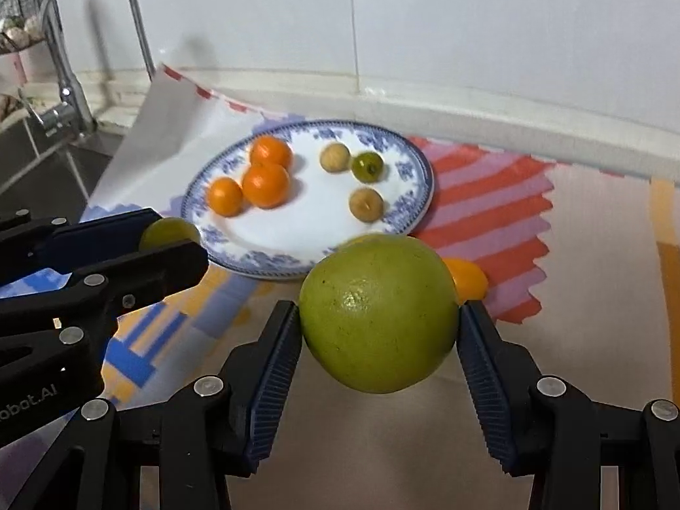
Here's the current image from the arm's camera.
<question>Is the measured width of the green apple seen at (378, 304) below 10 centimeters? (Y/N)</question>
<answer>Y</answer>
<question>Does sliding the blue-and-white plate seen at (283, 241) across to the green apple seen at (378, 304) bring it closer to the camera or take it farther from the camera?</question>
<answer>Closer</answer>
